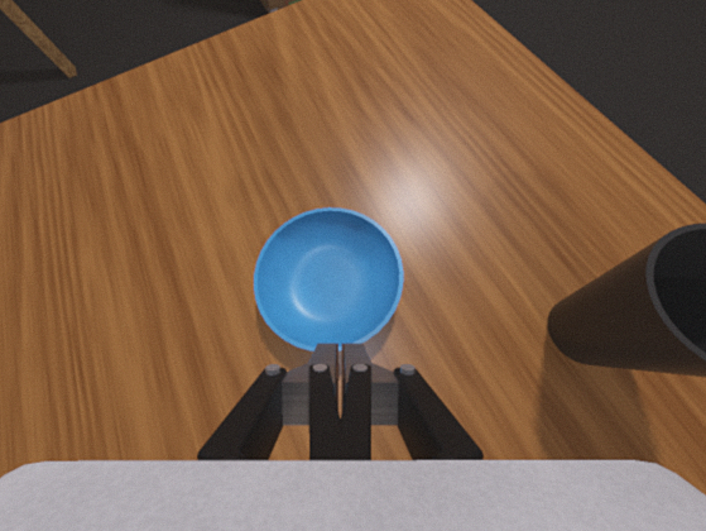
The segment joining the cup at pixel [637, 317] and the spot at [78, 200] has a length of 46 cm.
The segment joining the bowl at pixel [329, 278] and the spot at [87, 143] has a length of 33 cm.
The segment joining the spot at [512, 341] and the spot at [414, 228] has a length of 12 cm.
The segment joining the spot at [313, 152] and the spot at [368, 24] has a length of 20 cm.
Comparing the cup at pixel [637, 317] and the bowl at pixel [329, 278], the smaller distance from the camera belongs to the cup.
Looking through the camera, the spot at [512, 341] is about 24 cm away.
